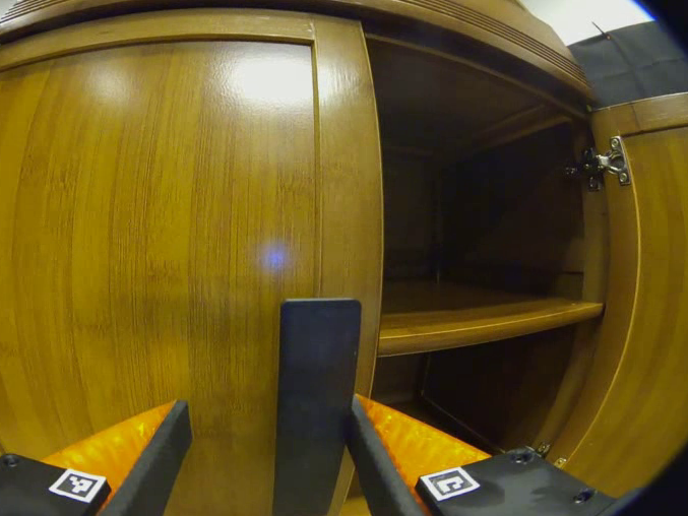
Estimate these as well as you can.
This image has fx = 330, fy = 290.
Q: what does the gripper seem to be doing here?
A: opening or closing a cabinet door
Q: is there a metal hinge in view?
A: yes, there's a metal hinge at the upper right.
Q: Could you estimate how far the spot at 306,97 is from the camera, in cm? Return JSON.
A: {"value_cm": 14.8}
Q: Tell me the distance from the viewpoint to the spot at 230,113. (in cm) Return JSON.
A: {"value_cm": 13.5}
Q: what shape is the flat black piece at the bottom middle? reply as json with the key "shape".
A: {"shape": "rectangle"}
